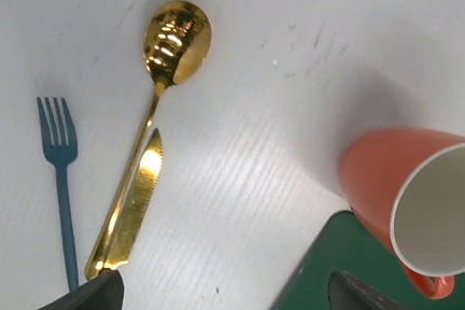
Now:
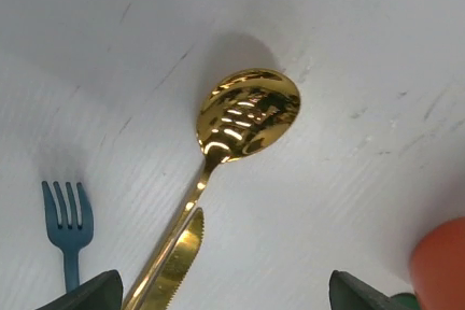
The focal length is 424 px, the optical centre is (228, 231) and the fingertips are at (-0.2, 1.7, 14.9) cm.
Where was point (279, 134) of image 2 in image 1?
[202, 54]
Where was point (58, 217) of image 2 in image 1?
[51, 137]
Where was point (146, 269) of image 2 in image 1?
[121, 185]
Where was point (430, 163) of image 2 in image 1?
[330, 83]
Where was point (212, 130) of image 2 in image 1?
[152, 51]
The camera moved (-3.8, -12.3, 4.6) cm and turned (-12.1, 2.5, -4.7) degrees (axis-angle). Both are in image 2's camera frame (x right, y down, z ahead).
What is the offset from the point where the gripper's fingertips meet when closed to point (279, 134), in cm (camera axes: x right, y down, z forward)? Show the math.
Match in image 1: (202, 54)
Lens distortion: small
Without the rotation = (202, 54) rotated by (12.1, -2.5, 4.7) degrees = (199, -67)
Shift in y = -67 - 134 = -201 px
Pixels from centre = -67 - 231 = -298 px
Depth = (focal length × move down - pixels from centre × move ahead) / shift = (424 × (-12.3) - (-298) × 4.6) / (-201) = (-5215.2 - (-1370.8)) / (-201) = -3844.4 / (-201) = 19.1 cm
Right of the camera = (x - centre x) × depth / focal length = (279 - 228) × 19.1 / 424 = 2.3 cm
Down from the camera = (y - centre y) × depth / focal length = (134 - 231) × 19.1 / 424 = -4.4 cm
Offset = (right, down, depth) - fingertips = (2.3, -4.4, 19.1) - (-0.2, 1.7, 14.9) = (2.5, -6.1, 4.2) cm
Between the fingers? no
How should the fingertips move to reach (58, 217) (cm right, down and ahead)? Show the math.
Match in image 1: (51, 137)
Lens distortion: small
Without the rotation = (51, 137) rotated by (12.1, -2.5, 4.7) degrees = (27, 17)
Shift in y = 17 - 217 = -200 px
Pixels from centre = 17 - 231 = -214 px
Depth = (focal length × move down - pixels from centre × move ahead) / shift = (424 × (-12.3) - (-214) × 4.6) / (-200) = (-5215.2 - (-984.4)) / (-200) = -4230.8 / (-200) = 21.2 cm
Right of the camera = (x - centre x) × depth / focal length = (58 - 228) × 21.2 / 424 = -8.5 cm
Down from the camera = (y - centre y) × depth / focal length = (217 - 231) × 21.2 / 424 = -0.7 cm
Offset = (right, down, depth) - fingertips = (-8.5, -0.7, 21.2) - (-0.2, 1.7, 14.9) = (-8.3, -2.4, 6.3) cm
Between the fingers? no
